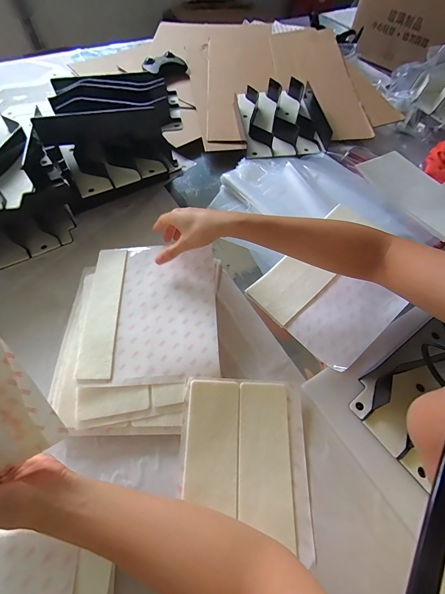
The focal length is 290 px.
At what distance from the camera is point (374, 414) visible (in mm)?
381

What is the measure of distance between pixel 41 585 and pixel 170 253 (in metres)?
0.391

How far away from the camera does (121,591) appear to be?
0.953ft

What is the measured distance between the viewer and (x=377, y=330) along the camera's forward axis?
43.2 centimetres

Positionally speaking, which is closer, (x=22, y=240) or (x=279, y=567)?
(x=279, y=567)

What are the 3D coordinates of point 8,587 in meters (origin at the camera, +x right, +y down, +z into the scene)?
(-0.208, 0.282, 0.279)

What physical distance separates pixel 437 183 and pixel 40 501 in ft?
2.836

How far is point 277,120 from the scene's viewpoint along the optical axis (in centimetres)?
64.5

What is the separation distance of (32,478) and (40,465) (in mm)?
13

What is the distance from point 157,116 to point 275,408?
529 mm

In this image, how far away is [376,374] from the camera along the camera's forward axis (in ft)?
1.334

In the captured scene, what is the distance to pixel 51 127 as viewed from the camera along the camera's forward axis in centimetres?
52.3

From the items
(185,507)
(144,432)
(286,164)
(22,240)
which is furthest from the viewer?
(286,164)

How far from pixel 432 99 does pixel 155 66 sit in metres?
0.757

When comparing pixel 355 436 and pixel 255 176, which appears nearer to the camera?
pixel 355 436

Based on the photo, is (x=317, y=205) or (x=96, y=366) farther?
(x=317, y=205)

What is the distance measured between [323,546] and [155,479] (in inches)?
7.92

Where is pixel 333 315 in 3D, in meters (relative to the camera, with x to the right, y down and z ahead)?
(0.177, 0.030, 0.456)

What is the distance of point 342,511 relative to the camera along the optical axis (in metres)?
0.333

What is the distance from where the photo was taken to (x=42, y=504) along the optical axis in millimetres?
275

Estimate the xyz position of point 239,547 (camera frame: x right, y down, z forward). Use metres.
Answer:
(0.016, 0.236, 0.272)

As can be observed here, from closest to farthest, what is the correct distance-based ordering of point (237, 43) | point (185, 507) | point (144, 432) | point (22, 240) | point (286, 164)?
point (185, 507)
point (144, 432)
point (22, 240)
point (286, 164)
point (237, 43)

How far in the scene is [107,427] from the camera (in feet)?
1.187
